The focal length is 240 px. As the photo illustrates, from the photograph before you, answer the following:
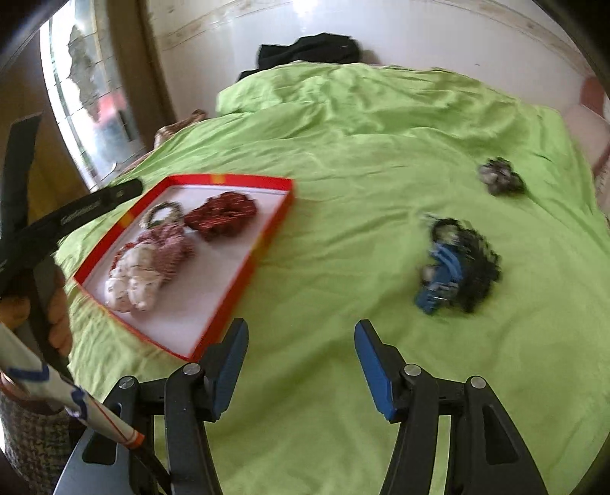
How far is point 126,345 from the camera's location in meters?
0.187

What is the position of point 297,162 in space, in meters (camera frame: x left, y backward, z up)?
(0.006, -0.406, 0.186)

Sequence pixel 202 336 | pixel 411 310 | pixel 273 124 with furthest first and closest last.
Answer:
1. pixel 273 124
2. pixel 411 310
3. pixel 202 336

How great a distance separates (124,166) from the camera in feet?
2.688

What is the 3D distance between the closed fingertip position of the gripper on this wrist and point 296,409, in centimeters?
7.7

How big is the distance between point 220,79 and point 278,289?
1.114 m

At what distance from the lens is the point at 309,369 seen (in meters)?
0.168

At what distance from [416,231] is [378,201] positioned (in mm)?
73

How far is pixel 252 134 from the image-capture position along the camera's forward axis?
48.7 cm

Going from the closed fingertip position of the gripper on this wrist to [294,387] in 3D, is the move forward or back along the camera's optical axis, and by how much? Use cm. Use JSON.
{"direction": "forward", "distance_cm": 3.1}

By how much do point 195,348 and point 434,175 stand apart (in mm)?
430

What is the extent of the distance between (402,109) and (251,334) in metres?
0.523

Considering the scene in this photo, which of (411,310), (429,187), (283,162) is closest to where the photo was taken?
(411,310)

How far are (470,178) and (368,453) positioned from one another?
461mm

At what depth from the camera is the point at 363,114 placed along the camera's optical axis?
0.447 metres

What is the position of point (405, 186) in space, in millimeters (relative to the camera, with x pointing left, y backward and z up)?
(-164, -324, 118)

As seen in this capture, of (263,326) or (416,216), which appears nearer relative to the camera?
(263,326)

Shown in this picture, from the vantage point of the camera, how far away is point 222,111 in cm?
61.8

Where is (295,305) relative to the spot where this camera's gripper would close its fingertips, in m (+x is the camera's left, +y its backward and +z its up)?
(0.006, -0.088, -0.004)

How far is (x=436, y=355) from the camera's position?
0.545 feet

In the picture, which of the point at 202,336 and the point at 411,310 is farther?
the point at 411,310

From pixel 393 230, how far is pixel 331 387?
19.4 centimetres

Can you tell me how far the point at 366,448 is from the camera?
0.122 metres

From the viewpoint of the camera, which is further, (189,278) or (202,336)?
(189,278)

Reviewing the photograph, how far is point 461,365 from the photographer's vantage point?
153 mm

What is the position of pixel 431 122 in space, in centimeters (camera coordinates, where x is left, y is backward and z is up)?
(-28.9, -39.0, 31.0)

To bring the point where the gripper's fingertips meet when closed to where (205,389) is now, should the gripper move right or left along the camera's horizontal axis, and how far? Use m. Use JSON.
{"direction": "left", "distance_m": 0.033}
